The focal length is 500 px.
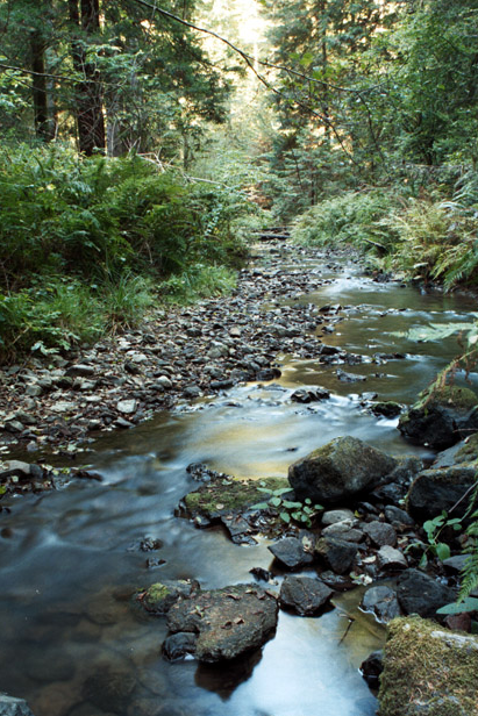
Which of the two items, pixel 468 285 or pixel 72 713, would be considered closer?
pixel 72 713

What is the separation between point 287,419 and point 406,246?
8.12 meters

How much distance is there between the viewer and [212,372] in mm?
5262

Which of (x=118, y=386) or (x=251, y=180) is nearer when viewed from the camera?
(x=118, y=386)

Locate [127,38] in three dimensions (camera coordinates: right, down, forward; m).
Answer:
(-2.65, -7.57, 11.73)

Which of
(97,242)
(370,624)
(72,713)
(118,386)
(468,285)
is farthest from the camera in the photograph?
(468,285)

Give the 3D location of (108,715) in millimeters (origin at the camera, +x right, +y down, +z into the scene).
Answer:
(-446, 1226, 1782)

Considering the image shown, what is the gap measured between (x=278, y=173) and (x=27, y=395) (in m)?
24.1

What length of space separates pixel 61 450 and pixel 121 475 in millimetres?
594

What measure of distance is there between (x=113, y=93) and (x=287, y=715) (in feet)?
30.1

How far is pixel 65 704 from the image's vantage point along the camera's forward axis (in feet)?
5.99

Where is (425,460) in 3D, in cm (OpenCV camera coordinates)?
(128, 71, 347)

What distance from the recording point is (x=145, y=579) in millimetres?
2471

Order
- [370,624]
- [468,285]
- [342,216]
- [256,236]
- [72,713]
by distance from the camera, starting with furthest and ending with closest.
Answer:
[342,216] > [256,236] > [468,285] > [370,624] > [72,713]

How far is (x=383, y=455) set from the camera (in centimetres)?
318

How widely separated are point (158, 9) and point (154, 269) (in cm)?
544

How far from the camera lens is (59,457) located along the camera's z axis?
3.66 metres

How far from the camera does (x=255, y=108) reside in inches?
1409

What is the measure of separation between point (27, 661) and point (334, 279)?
1075 cm

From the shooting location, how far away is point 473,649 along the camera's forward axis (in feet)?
5.01

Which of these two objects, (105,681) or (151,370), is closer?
(105,681)

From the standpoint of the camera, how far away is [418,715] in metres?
1.46

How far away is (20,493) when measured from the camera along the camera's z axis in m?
3.19
